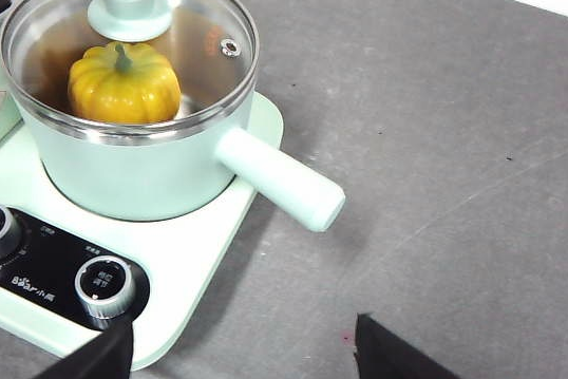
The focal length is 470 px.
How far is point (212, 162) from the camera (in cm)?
30.5
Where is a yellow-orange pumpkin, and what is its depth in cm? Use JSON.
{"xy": [124, 83], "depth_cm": 33.1}
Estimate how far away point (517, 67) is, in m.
0.551
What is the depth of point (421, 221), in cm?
42.0
